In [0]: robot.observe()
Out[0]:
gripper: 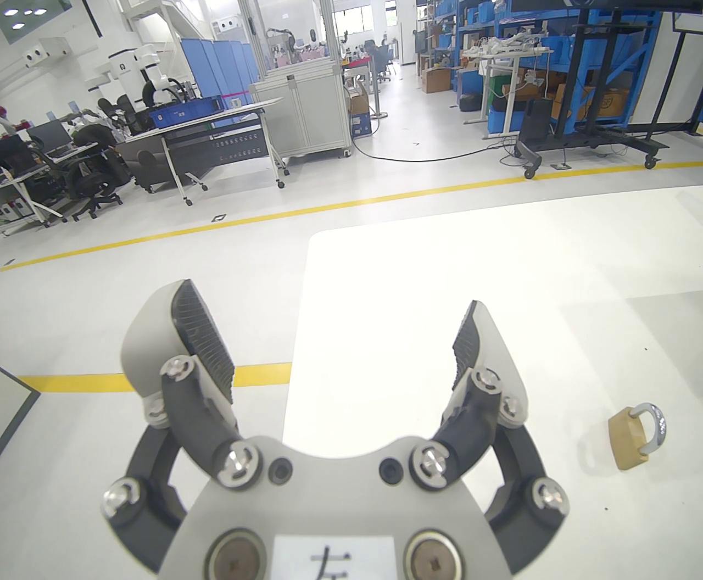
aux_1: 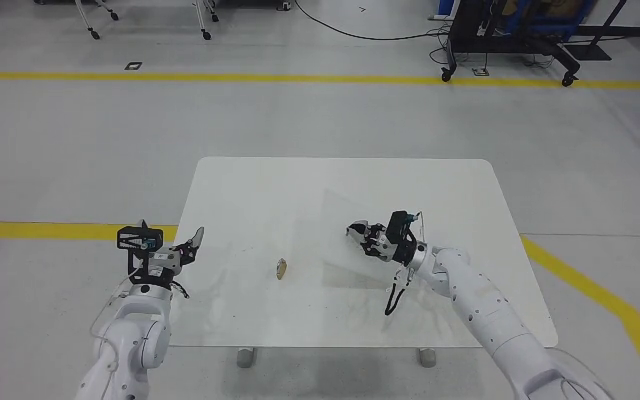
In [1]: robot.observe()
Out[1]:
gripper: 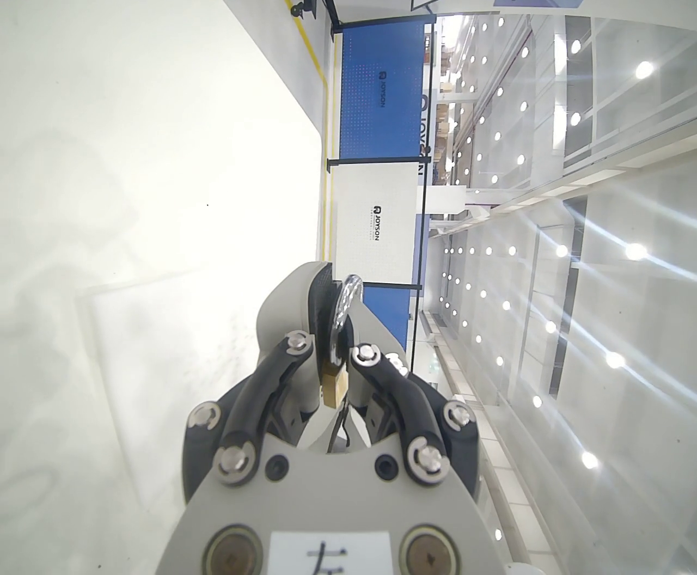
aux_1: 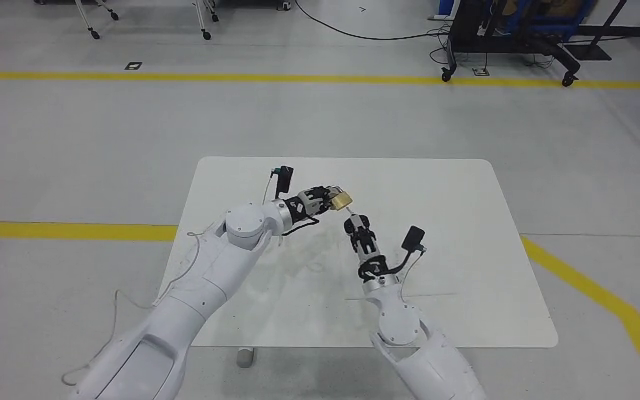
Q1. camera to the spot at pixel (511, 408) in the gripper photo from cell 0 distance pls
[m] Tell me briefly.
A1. 0.08 meters, roughly.

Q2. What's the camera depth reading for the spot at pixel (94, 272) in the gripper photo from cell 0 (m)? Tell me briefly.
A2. About 2.18 meters.

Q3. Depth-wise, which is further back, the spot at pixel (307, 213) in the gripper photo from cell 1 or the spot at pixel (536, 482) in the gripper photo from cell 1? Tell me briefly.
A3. The farther one is the spot at pixel (536, 482) in the gripper photo from cell 1.

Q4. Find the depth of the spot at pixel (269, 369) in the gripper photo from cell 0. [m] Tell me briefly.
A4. Somewhere near 1.20 meters.

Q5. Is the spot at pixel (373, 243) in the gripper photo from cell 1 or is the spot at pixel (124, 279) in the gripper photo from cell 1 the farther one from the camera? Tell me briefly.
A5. The spot at pixel (373, 243) in the gripper photo from cell 1 is farther.

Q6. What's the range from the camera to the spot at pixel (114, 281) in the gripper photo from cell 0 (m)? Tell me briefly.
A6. That's 2.02 meters.

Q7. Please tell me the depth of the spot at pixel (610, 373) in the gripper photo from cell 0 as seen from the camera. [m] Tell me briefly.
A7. Roughly 0.25 meters.

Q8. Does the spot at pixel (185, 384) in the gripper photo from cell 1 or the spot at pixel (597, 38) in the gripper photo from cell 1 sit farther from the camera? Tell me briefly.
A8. The spot at pixel (597, 38) in the gripper photo from cell 1 is farther.

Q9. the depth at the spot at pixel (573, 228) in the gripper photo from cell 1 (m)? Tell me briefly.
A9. I'd say 3.66 meters.

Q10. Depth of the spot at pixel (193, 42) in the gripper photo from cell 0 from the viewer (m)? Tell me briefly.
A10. 4.42 meters.

